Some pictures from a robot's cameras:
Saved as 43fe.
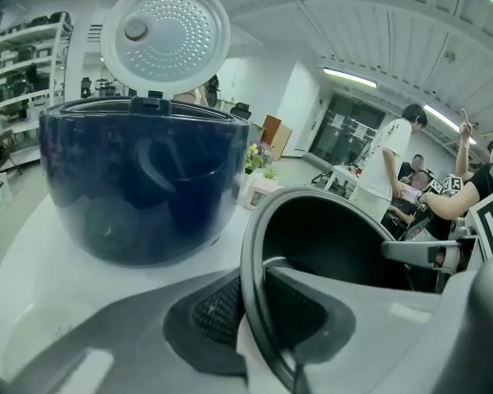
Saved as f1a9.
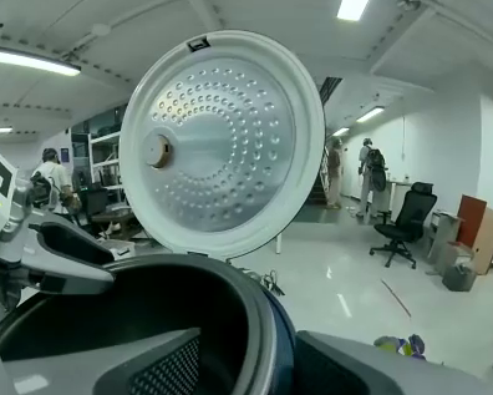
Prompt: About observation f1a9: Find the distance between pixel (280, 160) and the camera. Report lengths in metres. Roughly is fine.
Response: 0.2

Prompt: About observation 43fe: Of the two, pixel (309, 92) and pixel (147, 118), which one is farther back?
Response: pixel (309, 92)

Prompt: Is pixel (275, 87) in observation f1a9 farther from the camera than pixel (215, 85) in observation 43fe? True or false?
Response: False.

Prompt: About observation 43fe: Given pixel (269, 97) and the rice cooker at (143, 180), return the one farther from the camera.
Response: pixel (269, 97)

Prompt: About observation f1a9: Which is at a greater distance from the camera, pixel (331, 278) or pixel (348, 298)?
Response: pixel (331, 278)

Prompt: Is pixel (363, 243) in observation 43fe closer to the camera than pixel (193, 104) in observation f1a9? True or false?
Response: True.

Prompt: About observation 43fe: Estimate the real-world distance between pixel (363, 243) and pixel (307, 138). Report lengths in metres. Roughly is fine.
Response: 5.1

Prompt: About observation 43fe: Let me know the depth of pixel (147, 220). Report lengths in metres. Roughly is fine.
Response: 0.1

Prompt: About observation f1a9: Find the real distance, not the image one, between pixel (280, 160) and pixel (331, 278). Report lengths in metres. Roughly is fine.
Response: 2.0

